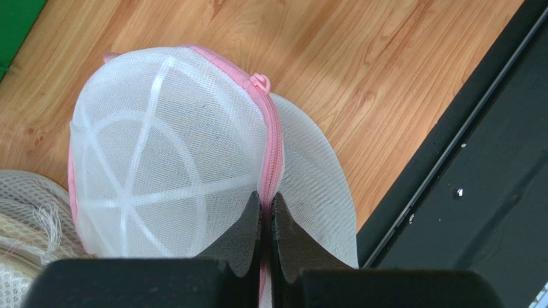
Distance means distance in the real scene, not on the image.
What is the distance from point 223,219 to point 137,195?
4.7 centimetres

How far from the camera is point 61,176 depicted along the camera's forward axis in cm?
27.2

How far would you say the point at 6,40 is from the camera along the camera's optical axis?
0.818 feet

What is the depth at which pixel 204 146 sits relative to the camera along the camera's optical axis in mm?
145

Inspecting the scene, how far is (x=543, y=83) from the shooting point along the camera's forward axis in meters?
0.253

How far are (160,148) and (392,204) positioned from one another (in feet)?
0.638

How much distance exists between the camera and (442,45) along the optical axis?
25.7 centimetres

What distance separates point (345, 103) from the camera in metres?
0.261

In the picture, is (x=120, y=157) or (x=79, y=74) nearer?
(x=120, y=157)

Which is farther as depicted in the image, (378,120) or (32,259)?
(378,120)

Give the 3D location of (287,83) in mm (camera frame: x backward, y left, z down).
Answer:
(-262, -10, -58)

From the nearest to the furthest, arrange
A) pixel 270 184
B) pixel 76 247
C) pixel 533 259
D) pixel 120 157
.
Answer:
pixel 270 184
pixel 120 157
pixel 76 247
pixel 533 259

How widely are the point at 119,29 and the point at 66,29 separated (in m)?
0.047

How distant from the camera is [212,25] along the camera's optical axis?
26.3 centimetres

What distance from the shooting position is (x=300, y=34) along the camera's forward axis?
26.1 centimetres

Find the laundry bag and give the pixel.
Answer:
(165, 156)

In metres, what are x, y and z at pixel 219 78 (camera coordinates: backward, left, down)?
(-0.146, 0.025, -0.035)
